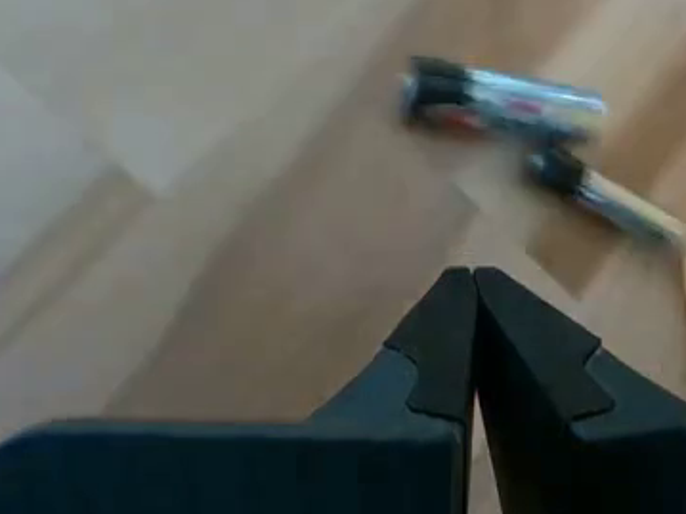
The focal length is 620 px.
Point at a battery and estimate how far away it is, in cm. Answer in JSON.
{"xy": [459, 96], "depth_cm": 14.6}
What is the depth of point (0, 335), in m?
0.115
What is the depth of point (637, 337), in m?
0.158
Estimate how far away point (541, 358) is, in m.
0.072
